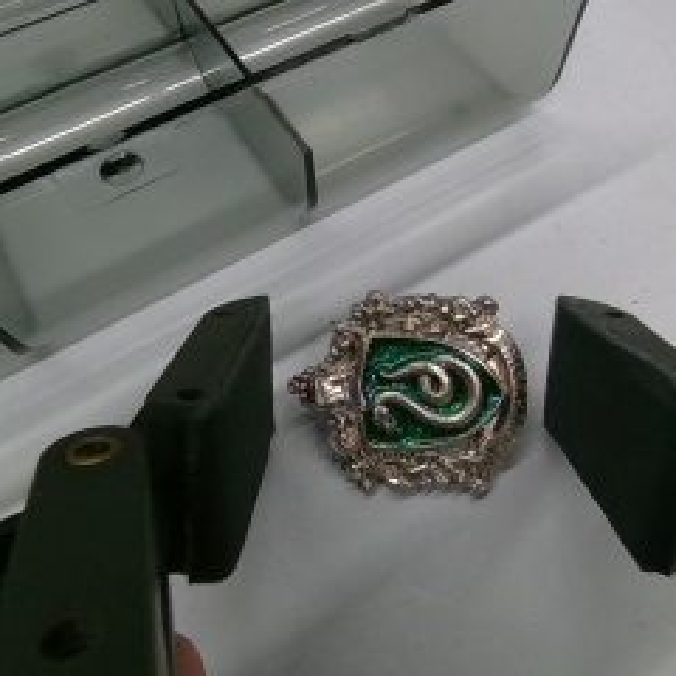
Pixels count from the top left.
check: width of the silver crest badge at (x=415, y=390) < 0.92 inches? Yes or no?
No
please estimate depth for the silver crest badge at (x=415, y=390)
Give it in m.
About 0.103 meters.
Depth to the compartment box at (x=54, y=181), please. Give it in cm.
I'd say 8.1 centimeters.
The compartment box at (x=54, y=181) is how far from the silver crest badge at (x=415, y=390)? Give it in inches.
approx 2.4 inches
